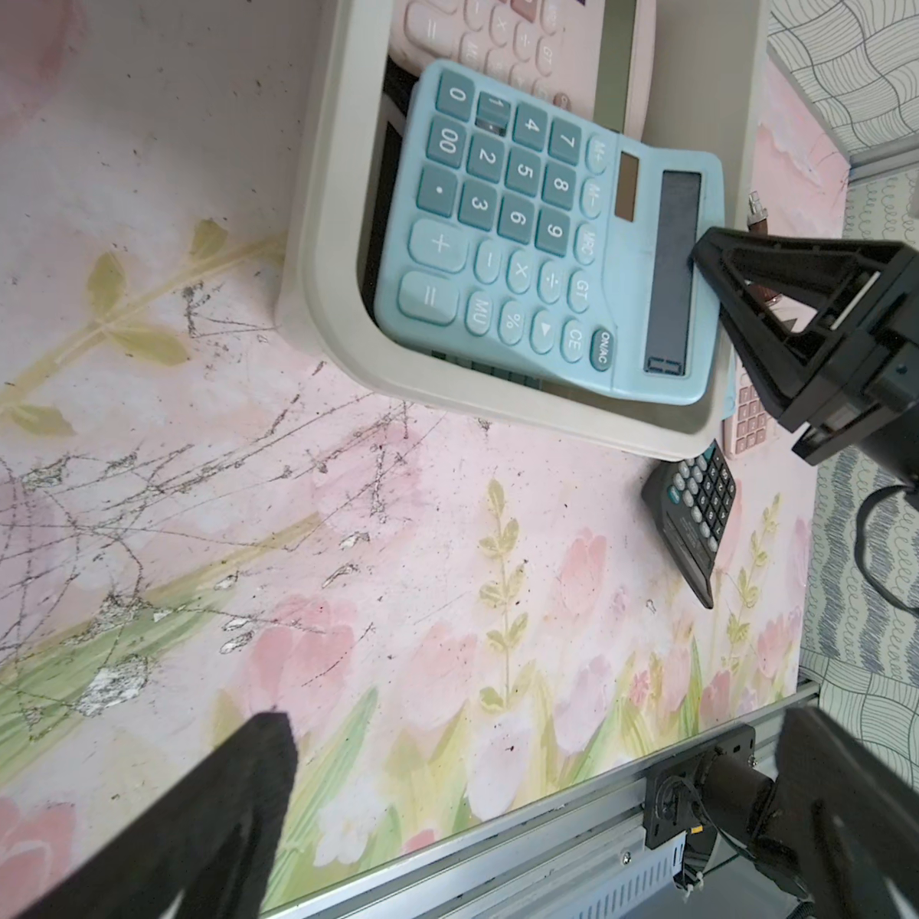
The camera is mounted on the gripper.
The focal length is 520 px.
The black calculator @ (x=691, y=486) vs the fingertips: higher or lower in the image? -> higher
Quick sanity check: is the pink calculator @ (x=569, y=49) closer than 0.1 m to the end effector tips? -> no
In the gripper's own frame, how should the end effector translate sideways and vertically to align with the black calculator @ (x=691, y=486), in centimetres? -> right by 14.5 cm, then down by 15.9 cm
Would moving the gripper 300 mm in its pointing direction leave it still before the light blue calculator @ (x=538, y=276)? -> no
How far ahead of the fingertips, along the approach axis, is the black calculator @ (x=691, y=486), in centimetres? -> 35.2 cm
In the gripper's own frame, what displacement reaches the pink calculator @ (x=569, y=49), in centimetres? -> right by 1.8 cm, then up by 14.3 cm, then forward by 28.0 cm
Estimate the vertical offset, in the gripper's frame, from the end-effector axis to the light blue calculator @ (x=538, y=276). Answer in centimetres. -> up by 4.8 cm
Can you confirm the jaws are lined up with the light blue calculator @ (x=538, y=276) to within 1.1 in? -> no
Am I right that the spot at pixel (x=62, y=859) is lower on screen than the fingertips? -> yes
